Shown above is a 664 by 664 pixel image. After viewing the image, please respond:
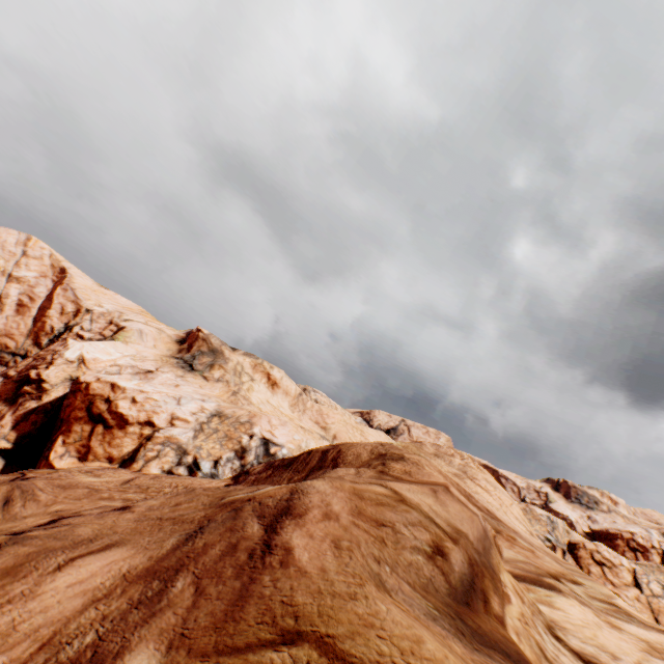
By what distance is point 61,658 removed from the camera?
325 centimetres

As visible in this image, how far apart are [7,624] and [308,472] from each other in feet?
25.4

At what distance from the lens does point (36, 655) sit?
327 centimetres

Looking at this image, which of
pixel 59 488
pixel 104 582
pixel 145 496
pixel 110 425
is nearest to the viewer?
pixel 104 582

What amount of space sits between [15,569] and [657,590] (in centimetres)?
6286

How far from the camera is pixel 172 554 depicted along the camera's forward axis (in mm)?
4773

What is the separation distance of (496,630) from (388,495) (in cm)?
252

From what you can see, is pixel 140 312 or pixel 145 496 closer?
pixel 145 496

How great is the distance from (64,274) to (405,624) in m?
45.8

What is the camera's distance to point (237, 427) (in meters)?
24.5

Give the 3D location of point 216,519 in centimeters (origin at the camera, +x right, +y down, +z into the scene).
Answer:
(-199, 322, 571)

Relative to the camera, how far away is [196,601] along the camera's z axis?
3.99 metres

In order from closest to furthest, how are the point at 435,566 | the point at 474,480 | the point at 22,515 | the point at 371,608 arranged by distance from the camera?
the point at 371,608, the point at 435,566, the point at 22,515, the point at 474,480

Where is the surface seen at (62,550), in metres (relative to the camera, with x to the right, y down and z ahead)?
(-3.73, 3.03, 4.61)

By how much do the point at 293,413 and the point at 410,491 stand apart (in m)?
34.5

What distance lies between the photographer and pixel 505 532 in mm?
8641

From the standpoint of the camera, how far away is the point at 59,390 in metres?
25.2

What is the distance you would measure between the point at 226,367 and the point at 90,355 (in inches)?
475

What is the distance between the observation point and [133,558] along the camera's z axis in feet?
15.4

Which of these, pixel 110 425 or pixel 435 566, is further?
pixel 110 425

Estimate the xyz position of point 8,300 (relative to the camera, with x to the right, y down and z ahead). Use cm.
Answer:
(-3310, -324, 3400)

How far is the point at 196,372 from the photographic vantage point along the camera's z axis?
34094mm

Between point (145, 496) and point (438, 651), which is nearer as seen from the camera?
point (438, 651)
